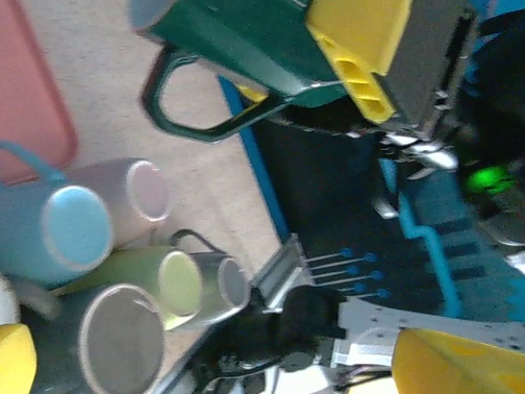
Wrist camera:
Q: Distance the end effector must still advance to draw even with the mug seen at <258, 13>?
A: 111mm
Q: In the wrist camera, up or down from the end effector centerline, how far is the mug seen at <258, 13>?
A: 66mm up
Q: I need to center on the mug seen at <258, 13>. Shift left or right?
A: right
